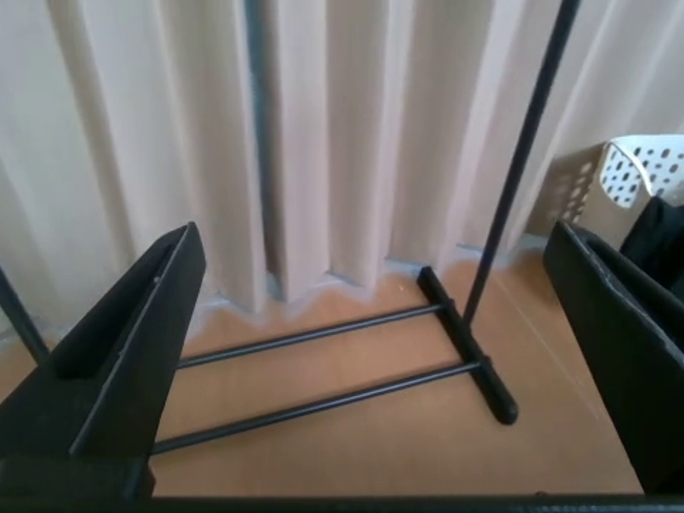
Is it the case that pixel (375,193) is closer to the camera than pixel (543,187)? (yes/no)
yes
Determine the distance from pixel (458,348) to pixel (375,193). No need to be exact.
approx. 38 centimeters
Order pixel (458,348) and pixel (238,463) by distance to the camera: which is closest?
pixel (238,463)
Tell me the distance from the camera to pixel (103,114). No need to be exact.
approx. 69 centimeters
